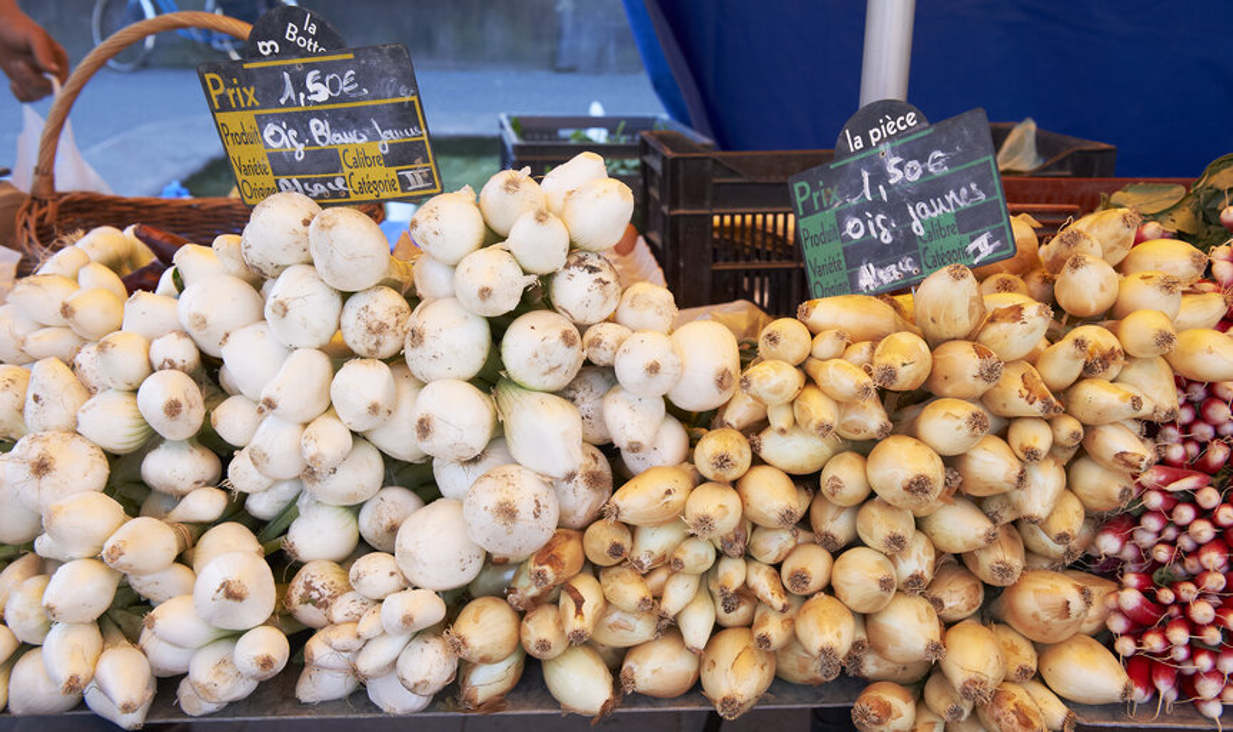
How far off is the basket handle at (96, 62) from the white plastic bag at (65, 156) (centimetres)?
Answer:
33.2 centimetres
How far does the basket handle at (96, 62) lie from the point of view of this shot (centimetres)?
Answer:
112.0 centimetres
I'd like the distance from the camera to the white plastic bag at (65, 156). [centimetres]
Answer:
139.3 centimetres
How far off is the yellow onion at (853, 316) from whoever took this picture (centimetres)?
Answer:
78.6 centimetres
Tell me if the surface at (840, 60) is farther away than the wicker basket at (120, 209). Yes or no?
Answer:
yes
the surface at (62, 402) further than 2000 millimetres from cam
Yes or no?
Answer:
no
